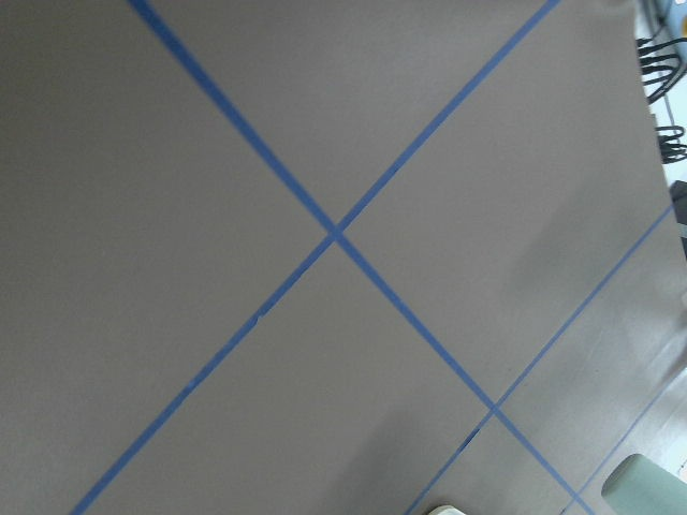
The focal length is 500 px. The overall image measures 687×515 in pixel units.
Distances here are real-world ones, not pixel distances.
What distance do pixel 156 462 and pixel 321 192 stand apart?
0.290m

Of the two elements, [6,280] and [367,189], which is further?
[367,189]

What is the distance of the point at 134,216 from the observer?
37.4cm

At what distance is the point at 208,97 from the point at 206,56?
2.8 cm

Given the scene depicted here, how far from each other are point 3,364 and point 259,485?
280mm

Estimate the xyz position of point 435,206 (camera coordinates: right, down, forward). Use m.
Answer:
(0.094, -0.054, 0.510)

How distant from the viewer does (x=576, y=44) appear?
524 mm

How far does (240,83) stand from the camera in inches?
14.83

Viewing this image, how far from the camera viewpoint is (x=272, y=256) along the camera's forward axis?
17.35 inches

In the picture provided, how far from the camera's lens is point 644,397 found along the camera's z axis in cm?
90.9

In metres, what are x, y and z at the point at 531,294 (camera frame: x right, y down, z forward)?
(0.241, 0.045, 0.639)

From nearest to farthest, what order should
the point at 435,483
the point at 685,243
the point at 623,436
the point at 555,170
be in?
the point at 555,170
the point at 435,483
the point at 685,243
the point at 623,436

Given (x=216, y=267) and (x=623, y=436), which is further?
(x=623, y=436)

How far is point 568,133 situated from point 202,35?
1.361ft

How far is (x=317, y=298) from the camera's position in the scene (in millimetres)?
480

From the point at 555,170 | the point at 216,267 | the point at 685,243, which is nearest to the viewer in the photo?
the point at 216,267

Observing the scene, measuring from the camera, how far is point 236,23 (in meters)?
0.360

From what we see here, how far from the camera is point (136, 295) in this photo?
1.297 feet

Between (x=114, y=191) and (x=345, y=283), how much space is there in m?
0.224

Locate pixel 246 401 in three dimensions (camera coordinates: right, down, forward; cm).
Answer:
(-9.4, 13.8, 48.2)

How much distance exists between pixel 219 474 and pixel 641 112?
2.115 feet

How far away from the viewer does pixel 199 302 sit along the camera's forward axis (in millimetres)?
423
